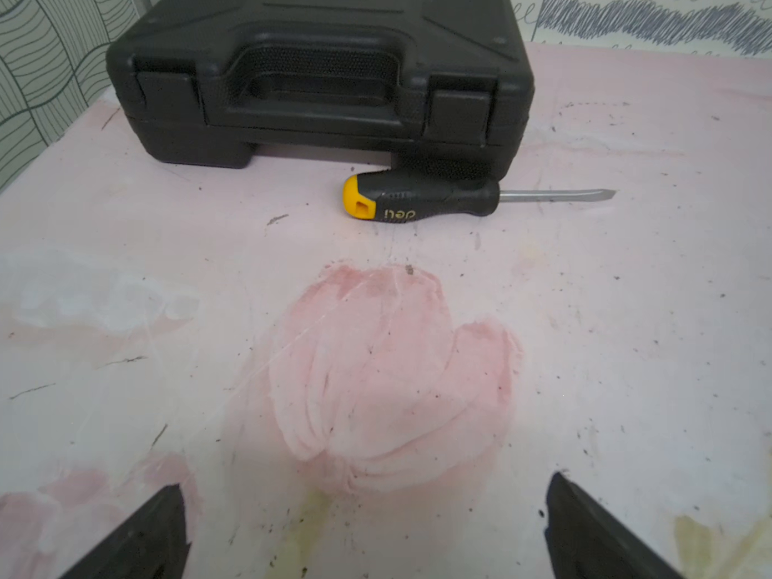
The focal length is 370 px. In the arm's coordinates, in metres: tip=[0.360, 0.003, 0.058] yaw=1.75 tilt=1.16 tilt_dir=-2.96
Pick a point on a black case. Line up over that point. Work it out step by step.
Black case: pixel (355, 60)
Spot straight below the gripper: (367, 538)
Offset right in the image ≈ -0.007 m
Offset up in the image ≈ 0.206 m
Image right, in the arm's axes = (cos(yaw), sin(yaw)) = (cos(1.75), sin(1.75)) = (-0.178, 0.984)
Image up, in the arm's axes = (-sin(yaw), cos(yaw)) = (-0.984, -0.178)
Move = offset right × image right + offset up × image up = -0.007 × (-0.178, 0.984) + 0.206 × (-0.984, -0.178) = (-0.201, -0.044) m
New position = tip + move = (0.360, 0.003) + (-0.201, -0.044) = (0.159, -0.041) m
Length of the move = √((-0.201)² + (-0.044)²) = 0.206 m
Lined up to begin with (within 0.02 m)? 0.206 ≥ 0.02, so no
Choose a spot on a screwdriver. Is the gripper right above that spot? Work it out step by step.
Screwdriver: pixel (392, 196)
Spot straight below the gripper: (367, 538)
Offset right in the image ≈ 0.013 m
Offset up in the image ≈ 0.143 m
Image right, in the arm's axes = (cos(yaw), sin(yaw)) = (cos(1.75), sin(1.75)) = (-0.178, 0.984)
Image up, in the arm's axes = (-sin(yaw), cos(yaw)) = (-0.984, -0.178)
Move = offset right × image right + offset up × image up = 0.013 × (-0.178, 0.984) + 0.143 × (-0.984, -0.178) = (-0.143, -0.013) m
New position = tip + move = (0.360, 0.003) + (-0.143, -0.013) = (0.217, -0.010) m
Length of the move = √((-0.143)² + (-0.013)²) = 0.144 m
Lined up (within 0.02 m)? 0.144 ≥ 0.02, so no
